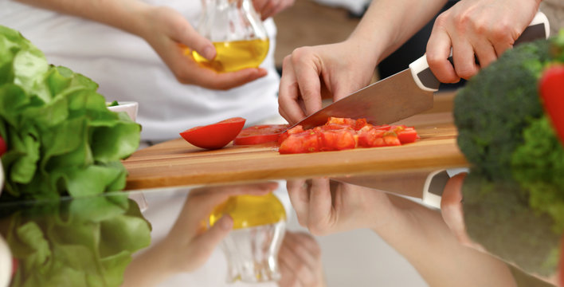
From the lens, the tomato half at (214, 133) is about 94 cm away.
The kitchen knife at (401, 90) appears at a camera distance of 93 cm.
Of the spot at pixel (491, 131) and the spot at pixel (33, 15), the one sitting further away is the spot at pixel (33, 15).
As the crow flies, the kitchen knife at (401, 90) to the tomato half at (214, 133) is 20 cm.
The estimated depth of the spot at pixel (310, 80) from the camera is 100 cm.
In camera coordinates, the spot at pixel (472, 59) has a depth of 90 cm.
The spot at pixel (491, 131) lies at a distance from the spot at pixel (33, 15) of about 72 cm.
